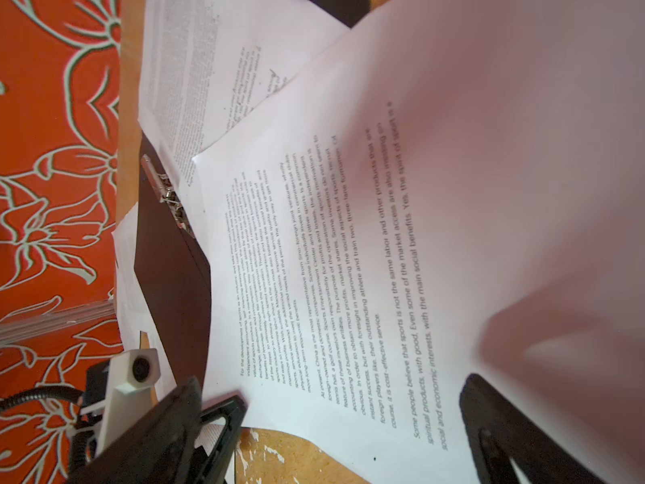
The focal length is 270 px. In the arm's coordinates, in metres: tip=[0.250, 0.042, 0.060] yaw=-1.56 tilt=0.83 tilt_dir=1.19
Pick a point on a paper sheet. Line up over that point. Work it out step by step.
Paper sheet: pixel (467, 202)
Where the gripper would land: (401, 335)
Gap right in the picture: about 0.024 m
Gap up in the picture: about 0.060 m
Picture right, in the arm's axes = (cos(yaw), sin(yaw)) = (cos(-1.56), sin(-1.56)) = (0.011, -1.000)
Picture up, in the arm's axes = (-sin(yaw), cos(yaw)) = (1.000, 0.011)
Move = gap right * picture right + gap up * picture up = 0.024 * (0.011, -1.000) + 0.060 * (1.000, 0.011) = (0.060, -0.023) m
New position = tip + move = (0.250, 0.042) + (0.060, -0.023) = (0.310, 0.019) m
Length of the move = sqrt(0.060^2 + (-0.023)^2) = 0.064 m
Already lined up (within 0.02 m)? 0.064 >= 0.02, so no
